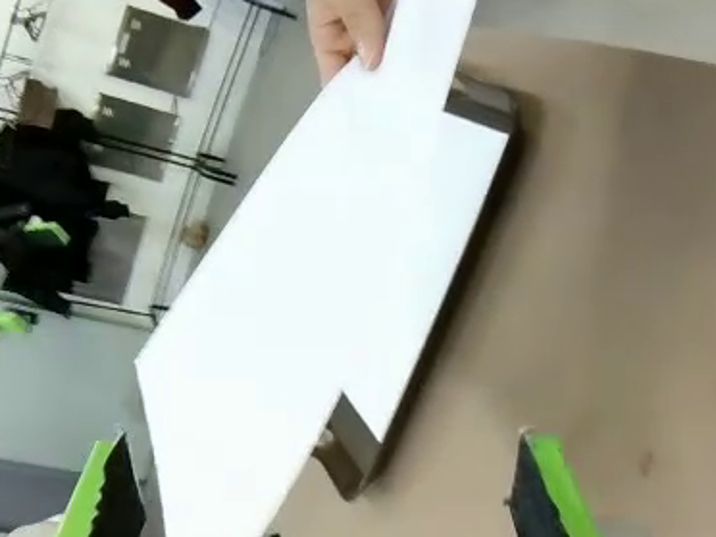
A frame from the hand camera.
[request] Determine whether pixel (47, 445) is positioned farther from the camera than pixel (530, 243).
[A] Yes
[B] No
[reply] A
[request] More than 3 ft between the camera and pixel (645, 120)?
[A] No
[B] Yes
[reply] A
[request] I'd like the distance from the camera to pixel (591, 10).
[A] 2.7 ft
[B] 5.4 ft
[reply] B
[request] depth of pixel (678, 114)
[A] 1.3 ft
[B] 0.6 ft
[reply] A
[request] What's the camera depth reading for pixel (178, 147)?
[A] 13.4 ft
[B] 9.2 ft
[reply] A
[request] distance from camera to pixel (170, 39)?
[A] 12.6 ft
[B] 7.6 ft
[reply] A
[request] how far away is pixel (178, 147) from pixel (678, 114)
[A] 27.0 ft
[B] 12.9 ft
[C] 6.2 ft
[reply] B
